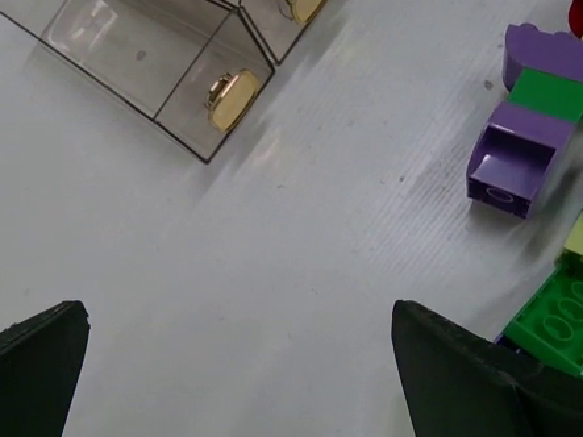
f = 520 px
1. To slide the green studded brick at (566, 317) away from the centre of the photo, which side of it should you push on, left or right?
left
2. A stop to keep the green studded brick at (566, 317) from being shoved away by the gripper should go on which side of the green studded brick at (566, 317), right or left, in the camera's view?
right
